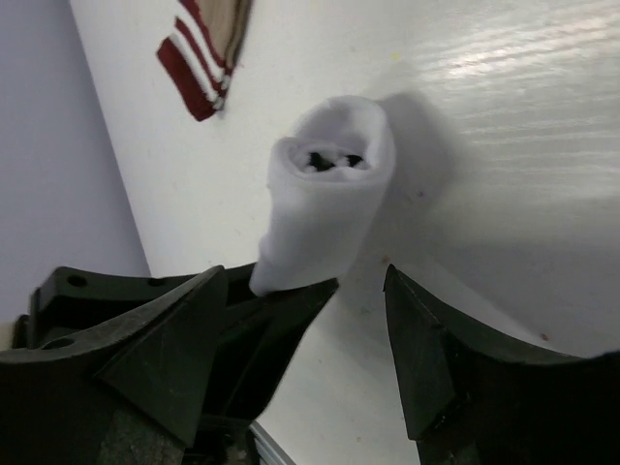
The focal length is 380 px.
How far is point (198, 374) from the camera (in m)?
0.116
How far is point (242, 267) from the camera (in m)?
0.191
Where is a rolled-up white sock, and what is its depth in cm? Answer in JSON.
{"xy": [330, 170], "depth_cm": 13.3}
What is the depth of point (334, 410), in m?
0.269
